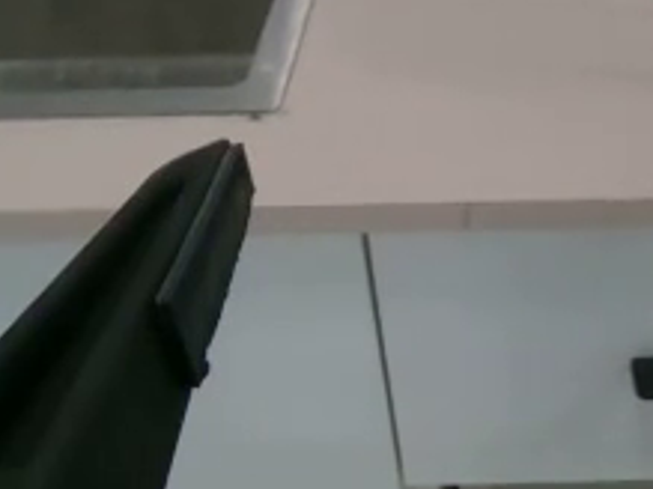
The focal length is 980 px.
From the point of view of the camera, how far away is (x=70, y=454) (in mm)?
88

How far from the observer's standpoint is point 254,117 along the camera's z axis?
0.50 m

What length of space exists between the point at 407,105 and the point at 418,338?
11.9 cm

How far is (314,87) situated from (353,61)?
0.03m

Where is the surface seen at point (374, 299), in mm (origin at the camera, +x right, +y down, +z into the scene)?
(25, 28, 496)

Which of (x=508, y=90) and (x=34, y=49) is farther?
(x=34, y=49)

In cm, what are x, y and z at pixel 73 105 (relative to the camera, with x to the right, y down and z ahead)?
(-12.3, -7.0, 53.2)

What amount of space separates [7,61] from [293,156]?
537mm

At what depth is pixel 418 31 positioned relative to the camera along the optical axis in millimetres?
555

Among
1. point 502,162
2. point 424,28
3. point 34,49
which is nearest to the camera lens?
point 502,162

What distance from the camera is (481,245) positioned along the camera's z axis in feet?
1.51

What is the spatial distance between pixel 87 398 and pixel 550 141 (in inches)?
15.38

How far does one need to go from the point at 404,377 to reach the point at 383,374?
0.037 feet

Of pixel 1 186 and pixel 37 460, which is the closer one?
pixel 37 460

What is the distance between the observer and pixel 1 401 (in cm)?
9.5

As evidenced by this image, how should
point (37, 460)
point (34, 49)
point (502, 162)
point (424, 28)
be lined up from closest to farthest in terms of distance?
point (37, 460), point (502, 162), point (424, 28), point (34, 49)

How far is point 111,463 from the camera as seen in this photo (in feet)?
0.32

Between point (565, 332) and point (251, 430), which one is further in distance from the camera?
point (251, 430)

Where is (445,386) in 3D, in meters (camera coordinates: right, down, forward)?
(0.064, 0.076, 0.529)

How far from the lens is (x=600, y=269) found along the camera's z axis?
46.3cm

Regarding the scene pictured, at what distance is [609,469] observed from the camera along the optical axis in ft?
1.84

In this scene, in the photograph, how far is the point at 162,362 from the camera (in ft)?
0.36
